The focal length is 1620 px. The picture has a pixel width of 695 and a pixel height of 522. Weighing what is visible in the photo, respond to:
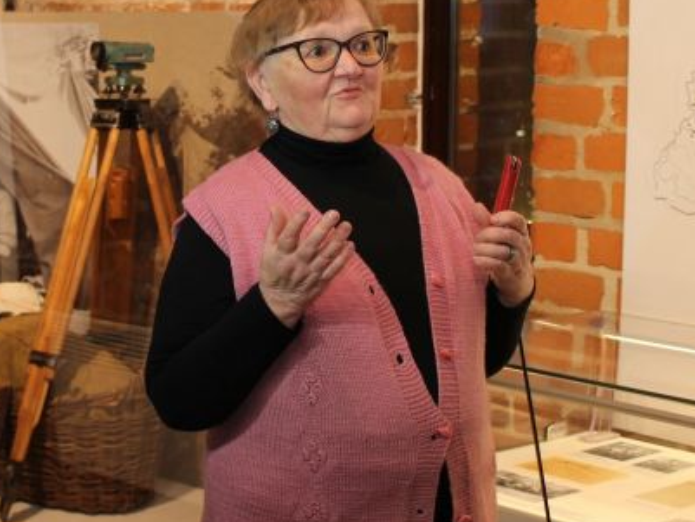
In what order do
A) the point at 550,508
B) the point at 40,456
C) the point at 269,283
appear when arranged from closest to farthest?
1. the point at 269,283
2. the point at 550,508
3. the point at 40,456

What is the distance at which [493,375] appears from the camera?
265 cm

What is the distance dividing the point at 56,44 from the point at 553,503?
1.35m

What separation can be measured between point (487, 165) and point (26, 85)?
1129 mm

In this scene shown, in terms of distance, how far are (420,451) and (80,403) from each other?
136 cm

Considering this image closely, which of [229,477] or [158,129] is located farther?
[158,129]

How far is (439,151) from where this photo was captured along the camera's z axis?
3.88 metres

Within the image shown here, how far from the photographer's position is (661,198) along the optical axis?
3.41 metres

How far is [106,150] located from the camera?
10.9 ft

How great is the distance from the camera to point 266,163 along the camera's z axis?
2299 mm

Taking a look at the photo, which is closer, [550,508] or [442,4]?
[550,508]

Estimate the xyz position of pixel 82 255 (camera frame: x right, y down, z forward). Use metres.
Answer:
(-0.54, -0.01, 3.31)

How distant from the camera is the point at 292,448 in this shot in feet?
7.14

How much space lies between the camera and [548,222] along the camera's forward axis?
365 cm

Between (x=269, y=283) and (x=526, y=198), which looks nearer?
(x=269, y=283)

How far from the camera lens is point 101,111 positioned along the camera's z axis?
3.29m

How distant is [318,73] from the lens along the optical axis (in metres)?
2.27

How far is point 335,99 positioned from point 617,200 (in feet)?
4.54

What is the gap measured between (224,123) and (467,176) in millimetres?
678

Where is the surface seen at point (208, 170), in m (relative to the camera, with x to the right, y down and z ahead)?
(-0.30, -0.19, 3.46)

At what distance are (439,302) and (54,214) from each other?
1270mm

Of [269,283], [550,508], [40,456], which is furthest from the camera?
[40,456]

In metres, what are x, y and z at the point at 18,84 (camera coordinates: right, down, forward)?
(-0.66, -0.35, 3.22)
